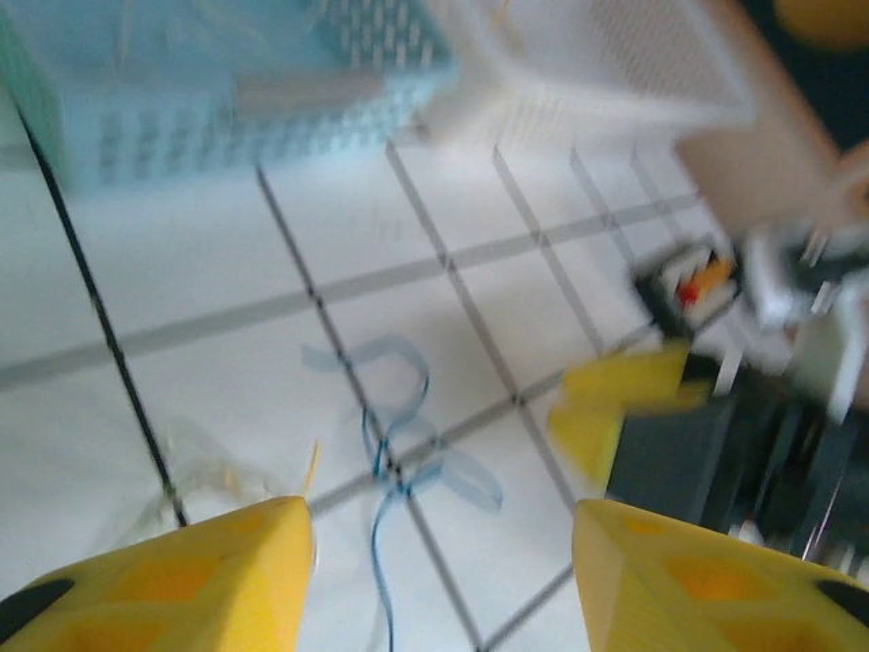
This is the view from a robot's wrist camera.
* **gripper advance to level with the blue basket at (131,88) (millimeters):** 140
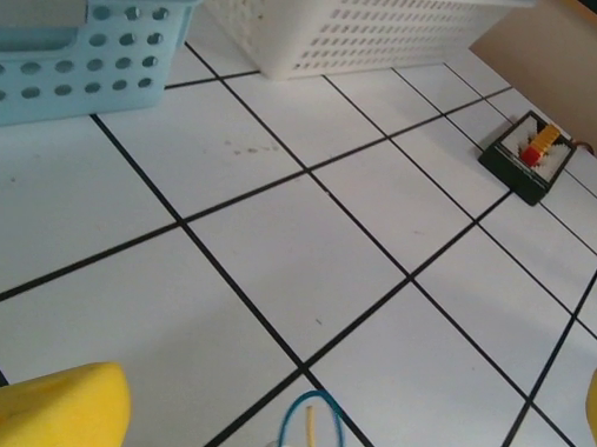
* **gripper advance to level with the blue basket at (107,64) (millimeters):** 184
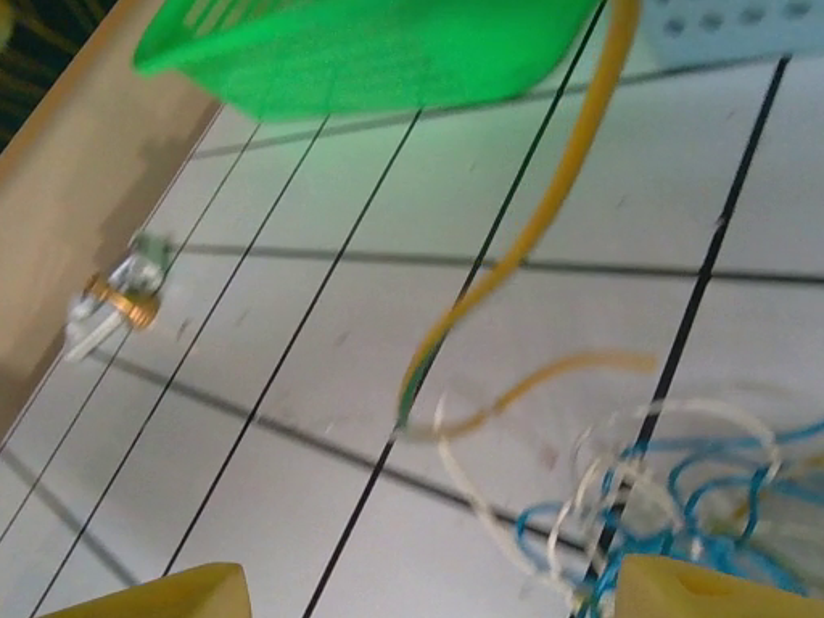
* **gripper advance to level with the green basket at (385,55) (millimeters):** 280
